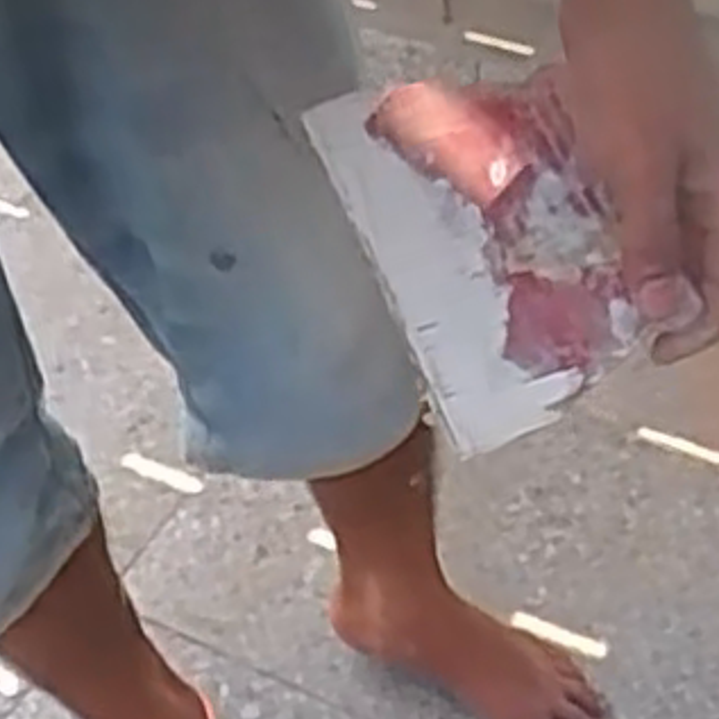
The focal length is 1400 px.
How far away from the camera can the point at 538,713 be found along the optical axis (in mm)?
1062

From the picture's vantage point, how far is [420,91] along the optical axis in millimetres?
611

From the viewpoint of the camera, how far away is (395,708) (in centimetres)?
111.3

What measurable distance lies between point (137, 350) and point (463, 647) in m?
0.491

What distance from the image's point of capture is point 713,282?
0.566 m

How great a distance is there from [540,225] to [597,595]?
0.663 m

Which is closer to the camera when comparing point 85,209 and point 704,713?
point 85,209

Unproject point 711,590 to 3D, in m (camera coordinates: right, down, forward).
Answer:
(0.304, 0.200, 1.187)

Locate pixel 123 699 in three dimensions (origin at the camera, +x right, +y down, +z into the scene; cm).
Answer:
(-16.2, 23.4, 95.4)

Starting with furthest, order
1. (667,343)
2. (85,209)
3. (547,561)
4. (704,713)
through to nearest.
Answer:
(547,561) → (704,713) → (85,209) → (667,343)

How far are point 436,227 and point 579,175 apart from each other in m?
0.064

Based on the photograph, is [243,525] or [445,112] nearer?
[445,112]

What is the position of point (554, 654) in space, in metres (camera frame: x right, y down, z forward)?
(0.159, 0.241, 1.121)

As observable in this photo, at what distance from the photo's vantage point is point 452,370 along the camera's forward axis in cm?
55.5

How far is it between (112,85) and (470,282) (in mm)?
194

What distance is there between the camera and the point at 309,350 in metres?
0.768

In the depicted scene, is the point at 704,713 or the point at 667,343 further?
the point at 704,713

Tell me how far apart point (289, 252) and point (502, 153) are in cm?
15.5

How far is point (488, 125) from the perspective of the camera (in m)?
0.604

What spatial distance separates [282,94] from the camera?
2.190 ft

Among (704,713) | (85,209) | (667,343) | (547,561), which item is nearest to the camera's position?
(667,343)

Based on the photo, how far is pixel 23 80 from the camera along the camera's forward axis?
636 mm

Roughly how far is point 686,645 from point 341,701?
0.291 m
